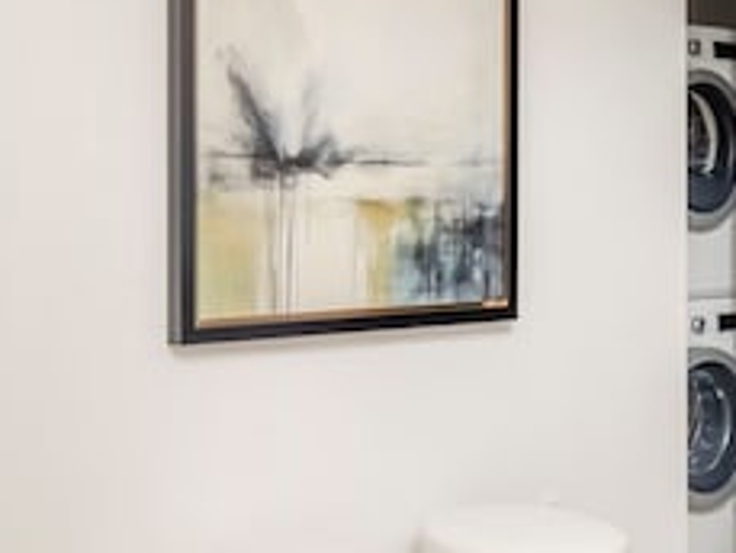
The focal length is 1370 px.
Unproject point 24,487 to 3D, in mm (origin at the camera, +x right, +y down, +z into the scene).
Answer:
(-679, 418, 2674)

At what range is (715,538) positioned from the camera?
4.47 meters

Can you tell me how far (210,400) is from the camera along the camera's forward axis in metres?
2.97

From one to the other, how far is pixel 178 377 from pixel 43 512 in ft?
1.34

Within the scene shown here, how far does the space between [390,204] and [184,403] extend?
699 millimetres

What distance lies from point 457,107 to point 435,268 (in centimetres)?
39

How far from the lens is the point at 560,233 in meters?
3.69

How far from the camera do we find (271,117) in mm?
2994

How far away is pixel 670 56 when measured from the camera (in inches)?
155

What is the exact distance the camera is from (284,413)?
10.2 feet

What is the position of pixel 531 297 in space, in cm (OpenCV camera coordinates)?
(41, 5, 364)

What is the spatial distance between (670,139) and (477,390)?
0.97 metres

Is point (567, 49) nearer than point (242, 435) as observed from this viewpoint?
No

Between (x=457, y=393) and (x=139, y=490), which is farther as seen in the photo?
(x=457, y=393)

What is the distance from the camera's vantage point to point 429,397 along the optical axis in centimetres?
341

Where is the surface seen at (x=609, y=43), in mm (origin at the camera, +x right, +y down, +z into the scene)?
(633, -626, 3777)

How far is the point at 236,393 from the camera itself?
3018mm

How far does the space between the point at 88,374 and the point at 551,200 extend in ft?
4.68

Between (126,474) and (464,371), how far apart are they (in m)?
0.99

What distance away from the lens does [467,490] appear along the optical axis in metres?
3.52

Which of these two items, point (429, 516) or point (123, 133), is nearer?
point (123, 133)
